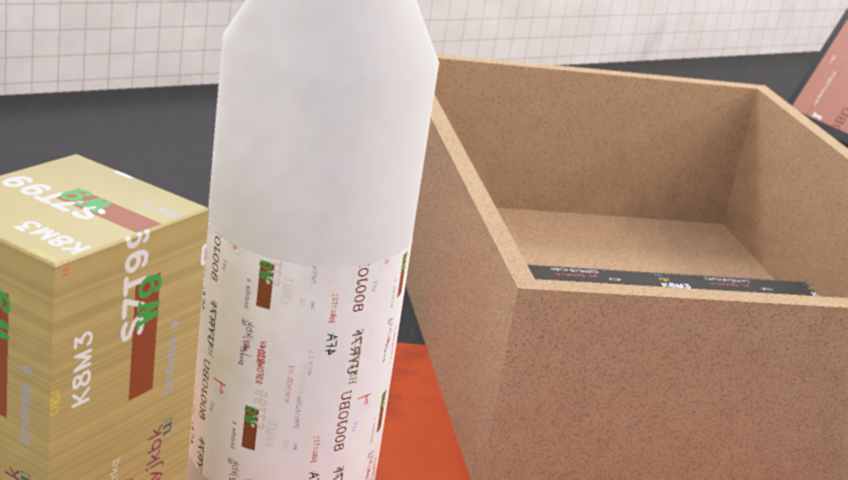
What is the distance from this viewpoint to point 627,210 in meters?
1.040

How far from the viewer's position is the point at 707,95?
1009mm

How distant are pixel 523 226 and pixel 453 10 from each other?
426 millimetres

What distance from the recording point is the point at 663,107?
1.008 metres

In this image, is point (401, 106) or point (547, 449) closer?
point (401, 106)

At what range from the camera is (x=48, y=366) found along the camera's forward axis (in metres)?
0.430

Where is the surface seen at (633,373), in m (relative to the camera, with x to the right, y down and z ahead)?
(0.104, 0.066, 0.637)

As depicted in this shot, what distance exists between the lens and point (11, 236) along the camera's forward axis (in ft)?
1.405

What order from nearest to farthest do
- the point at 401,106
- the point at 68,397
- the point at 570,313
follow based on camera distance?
1. the point at 68,397
2. the point at 401,106
3. the point at 570,313

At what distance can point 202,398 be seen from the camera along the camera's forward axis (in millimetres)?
560

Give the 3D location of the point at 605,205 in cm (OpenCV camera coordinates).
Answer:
(14.6, -2.8, 103.5)

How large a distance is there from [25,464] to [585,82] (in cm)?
63.1

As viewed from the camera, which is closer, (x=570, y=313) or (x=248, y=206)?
(x=248, y=206)

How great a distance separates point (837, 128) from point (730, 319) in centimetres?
74.8

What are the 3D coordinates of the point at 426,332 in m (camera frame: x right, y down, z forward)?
(0.002, 0.057, 0.798)

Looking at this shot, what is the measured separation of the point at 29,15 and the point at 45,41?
27mm

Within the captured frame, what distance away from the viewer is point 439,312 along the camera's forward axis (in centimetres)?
76.6

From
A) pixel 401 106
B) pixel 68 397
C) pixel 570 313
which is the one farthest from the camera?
pixel 570 313

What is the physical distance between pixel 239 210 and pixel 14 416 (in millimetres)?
121

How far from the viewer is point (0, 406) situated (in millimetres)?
450

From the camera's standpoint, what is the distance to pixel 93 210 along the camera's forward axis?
457 mm

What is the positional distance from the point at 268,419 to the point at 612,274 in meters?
0.336
